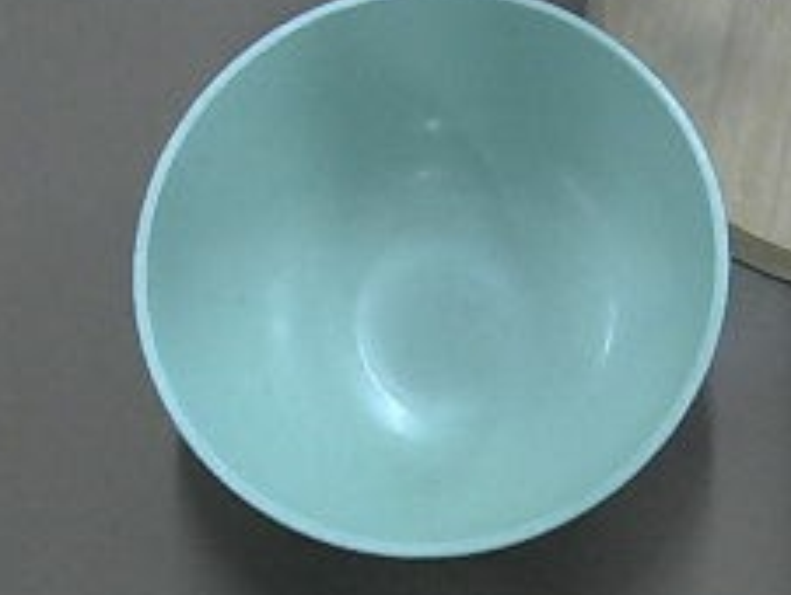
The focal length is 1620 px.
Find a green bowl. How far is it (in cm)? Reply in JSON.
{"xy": [432, 271], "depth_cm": 41.2}
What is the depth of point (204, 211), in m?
0.379
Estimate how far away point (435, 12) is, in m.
0.381
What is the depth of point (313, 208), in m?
0.401
